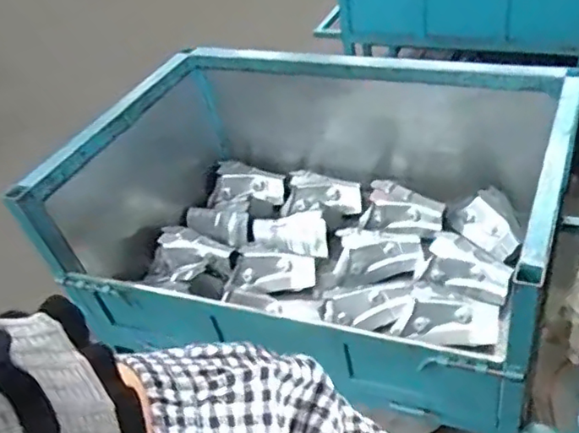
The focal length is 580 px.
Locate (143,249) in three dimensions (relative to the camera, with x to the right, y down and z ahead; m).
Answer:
(-0.339, 0.081, 1.438)

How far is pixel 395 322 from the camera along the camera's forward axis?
4.016ft

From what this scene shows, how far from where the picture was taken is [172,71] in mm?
1475

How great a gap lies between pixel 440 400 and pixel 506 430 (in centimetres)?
13.2

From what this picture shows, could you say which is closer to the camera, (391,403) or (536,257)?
(536,257)

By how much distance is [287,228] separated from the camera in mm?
1489

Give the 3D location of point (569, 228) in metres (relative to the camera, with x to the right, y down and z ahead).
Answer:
(0.665, 0.025, 1.316)

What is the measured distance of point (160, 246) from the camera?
4.740ft

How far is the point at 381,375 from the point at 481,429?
8.32 inches

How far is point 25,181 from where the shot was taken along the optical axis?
1188 mm

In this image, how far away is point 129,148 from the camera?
140.5 centimetres

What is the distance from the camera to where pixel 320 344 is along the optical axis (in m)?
1.09

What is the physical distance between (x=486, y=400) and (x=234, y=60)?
96.8 cm

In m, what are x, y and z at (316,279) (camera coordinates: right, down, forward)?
(0.065, 0.150, 1.370)

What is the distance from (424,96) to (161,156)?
655mm

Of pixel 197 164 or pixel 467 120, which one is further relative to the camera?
pixel 197 164

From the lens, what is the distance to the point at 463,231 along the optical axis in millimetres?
1363

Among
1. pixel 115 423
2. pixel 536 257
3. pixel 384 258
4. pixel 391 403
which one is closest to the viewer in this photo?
pixel 115 423

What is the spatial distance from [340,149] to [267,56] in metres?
0.31

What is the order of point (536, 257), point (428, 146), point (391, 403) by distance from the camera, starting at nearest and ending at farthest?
point (536, 257), point (391, 403), point (428, 146)

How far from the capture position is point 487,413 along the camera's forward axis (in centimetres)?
97.9

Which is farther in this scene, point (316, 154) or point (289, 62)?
point (316, 154)

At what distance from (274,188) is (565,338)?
0.90 m
